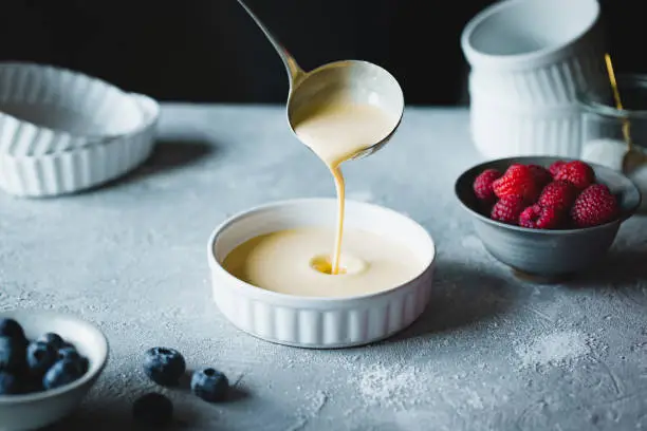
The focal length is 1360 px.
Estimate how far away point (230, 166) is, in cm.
90.3
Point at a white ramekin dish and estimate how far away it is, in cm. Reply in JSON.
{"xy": [313, 308], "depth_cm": 65.3}
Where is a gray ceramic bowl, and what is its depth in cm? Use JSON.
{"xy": [546, 243], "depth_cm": 70.6}
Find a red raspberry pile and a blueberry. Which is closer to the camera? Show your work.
Red raspberry pile: pixel (547, 195), depth: about 71.1 cm
Blueberry: pixel (164, 366), depth: about 63.2 cm
Compare the depths: 63.2 < 71.1
Closer to the camera: blueberry
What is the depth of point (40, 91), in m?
0.928
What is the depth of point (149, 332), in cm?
68.4
